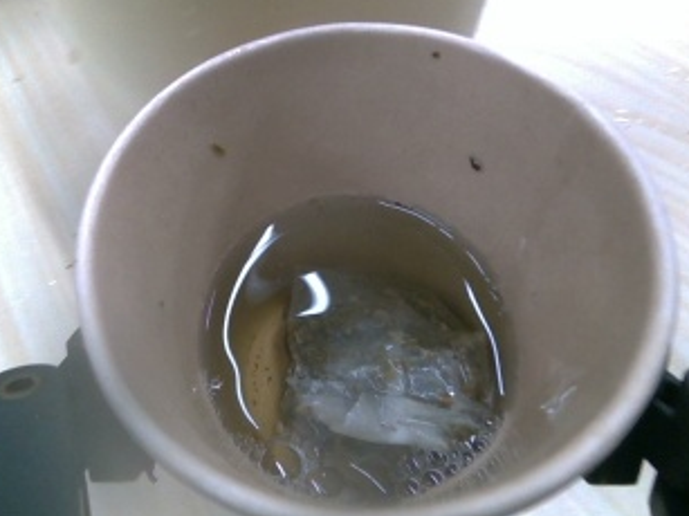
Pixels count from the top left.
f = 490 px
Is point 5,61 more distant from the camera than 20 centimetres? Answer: Yes
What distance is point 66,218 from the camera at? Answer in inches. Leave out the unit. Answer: 7.5
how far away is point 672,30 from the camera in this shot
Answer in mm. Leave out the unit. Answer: 251
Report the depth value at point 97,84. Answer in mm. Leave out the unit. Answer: 236
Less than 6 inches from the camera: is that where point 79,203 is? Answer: No
